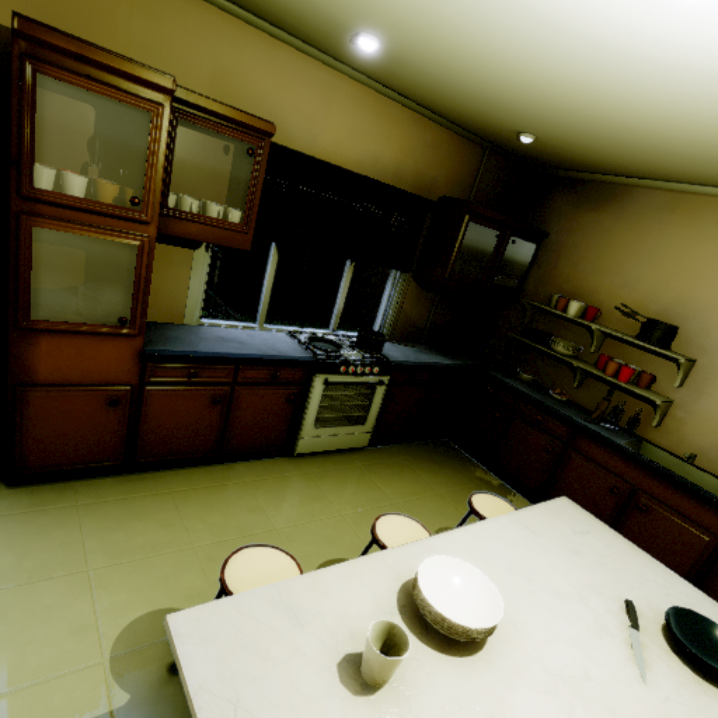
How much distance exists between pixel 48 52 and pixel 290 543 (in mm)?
2627

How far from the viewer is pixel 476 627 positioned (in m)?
1.28

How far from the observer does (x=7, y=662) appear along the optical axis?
165 cm

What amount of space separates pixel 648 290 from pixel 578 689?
3.43 metres

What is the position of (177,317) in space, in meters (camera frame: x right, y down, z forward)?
(-1.33, -0.29, 3.29)

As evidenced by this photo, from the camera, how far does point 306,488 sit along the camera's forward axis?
3.20 m

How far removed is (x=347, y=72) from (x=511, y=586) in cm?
336

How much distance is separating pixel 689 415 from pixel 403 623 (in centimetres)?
330

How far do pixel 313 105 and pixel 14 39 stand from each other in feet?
6.01

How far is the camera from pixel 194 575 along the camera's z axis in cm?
225

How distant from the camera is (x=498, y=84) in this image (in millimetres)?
2744

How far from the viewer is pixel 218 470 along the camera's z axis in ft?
10.2

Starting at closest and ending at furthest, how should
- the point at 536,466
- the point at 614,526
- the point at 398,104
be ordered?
the point at 614,526
the point at 398,104
the point at 536,466

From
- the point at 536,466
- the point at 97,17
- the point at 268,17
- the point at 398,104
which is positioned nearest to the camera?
the point at 97,17

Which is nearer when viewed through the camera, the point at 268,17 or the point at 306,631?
the point at 306,631

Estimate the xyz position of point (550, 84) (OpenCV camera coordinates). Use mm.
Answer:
(1038, -1479, 2512)

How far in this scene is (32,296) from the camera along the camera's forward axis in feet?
8.04

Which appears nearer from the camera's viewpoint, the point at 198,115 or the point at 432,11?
the point at 432,11

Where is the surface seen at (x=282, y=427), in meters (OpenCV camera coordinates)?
(-0.58, 0.52, 3.36)

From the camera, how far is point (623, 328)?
393 centimetres

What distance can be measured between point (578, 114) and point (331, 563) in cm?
310

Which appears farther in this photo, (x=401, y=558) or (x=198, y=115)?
(x=198, y=115)

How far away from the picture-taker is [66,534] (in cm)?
227
